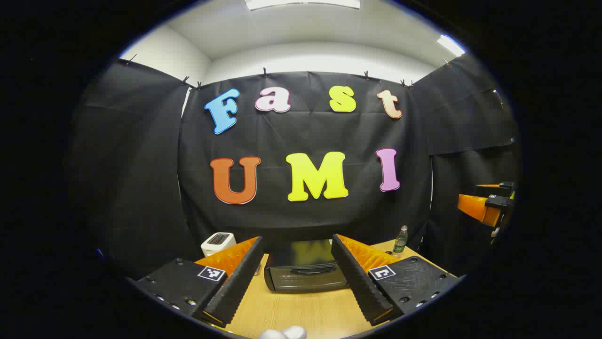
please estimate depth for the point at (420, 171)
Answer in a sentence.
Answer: It's roughly 774 millimeters from the lens.
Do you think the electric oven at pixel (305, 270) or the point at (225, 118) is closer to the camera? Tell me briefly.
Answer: The electric oven at pixel (305, 270), it seems.
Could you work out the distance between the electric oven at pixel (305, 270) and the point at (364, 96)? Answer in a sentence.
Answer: The distance is about 1080 millimeters.
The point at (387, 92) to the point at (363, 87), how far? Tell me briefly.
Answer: ~196 millimeters
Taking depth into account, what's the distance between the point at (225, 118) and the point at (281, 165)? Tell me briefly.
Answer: Roughly 475 millimeters in a straight line.
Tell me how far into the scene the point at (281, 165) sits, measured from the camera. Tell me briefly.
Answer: Maybe 761 millimeters.
